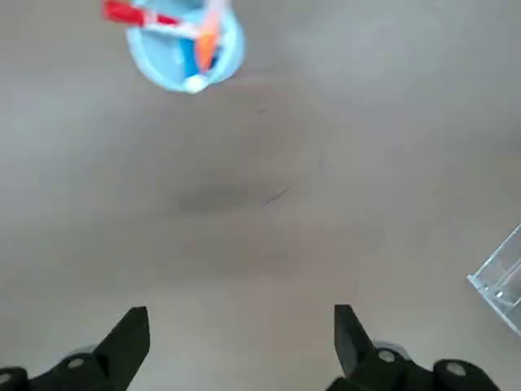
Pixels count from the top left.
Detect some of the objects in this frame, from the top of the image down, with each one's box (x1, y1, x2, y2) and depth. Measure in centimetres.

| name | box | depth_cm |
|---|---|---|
| light blue cup | [126, 0, 245, 92] | 30.0 |
| orange marker | [195, 0, 227, 72] | 28.1 |
| red and white marker | [103, 0, 199, 39] | 23.9 |
| blue marker | [178, 38, 209, 94] | 28.7 |

